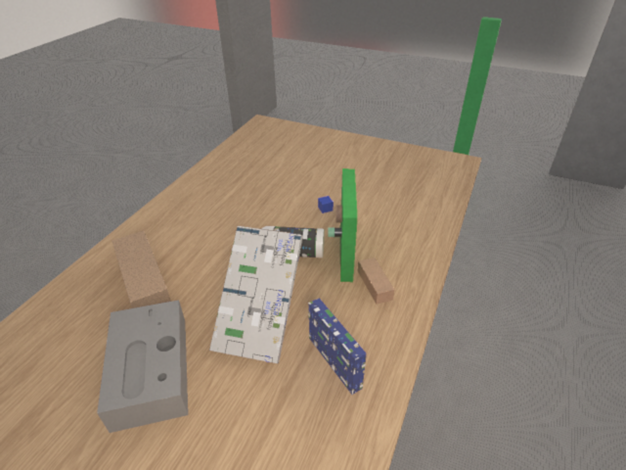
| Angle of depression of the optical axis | 40° |
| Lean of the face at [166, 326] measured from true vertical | 90° |
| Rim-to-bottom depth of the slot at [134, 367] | 0.9 centimetres |
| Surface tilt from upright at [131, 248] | 90° |
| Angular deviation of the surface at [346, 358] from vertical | 1° |
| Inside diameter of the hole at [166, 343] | 3.4 centimetres |
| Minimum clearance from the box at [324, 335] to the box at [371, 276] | 14.5 centimetres |
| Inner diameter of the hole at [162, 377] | 1.6 centimetres |
